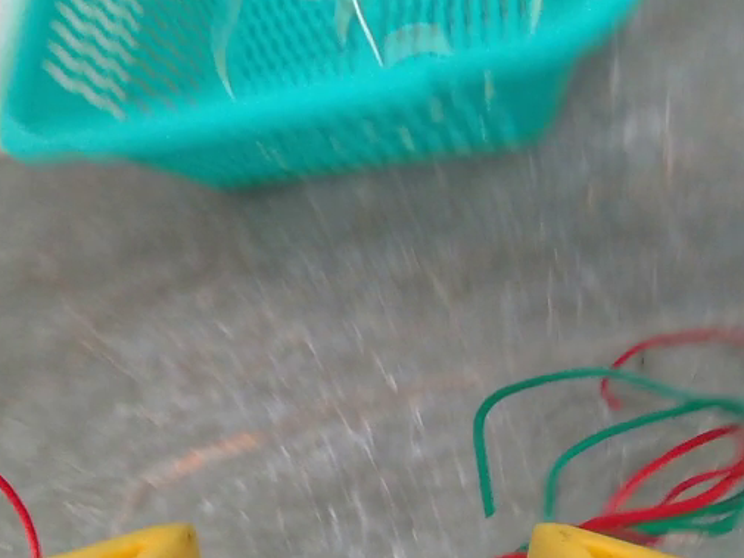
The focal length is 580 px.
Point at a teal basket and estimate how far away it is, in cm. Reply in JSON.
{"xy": [223, 86], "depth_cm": 33.8}
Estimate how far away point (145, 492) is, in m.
0.301
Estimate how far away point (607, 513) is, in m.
0.217
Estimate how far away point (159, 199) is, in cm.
34.6
